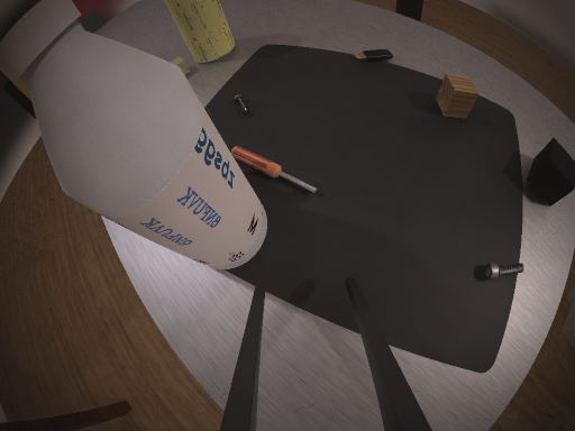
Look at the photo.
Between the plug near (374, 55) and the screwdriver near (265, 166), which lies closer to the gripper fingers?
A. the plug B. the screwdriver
B.
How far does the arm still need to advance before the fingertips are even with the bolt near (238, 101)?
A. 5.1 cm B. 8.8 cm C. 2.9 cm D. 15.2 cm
D.
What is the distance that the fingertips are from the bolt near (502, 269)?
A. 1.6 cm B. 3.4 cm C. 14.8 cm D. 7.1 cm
C.
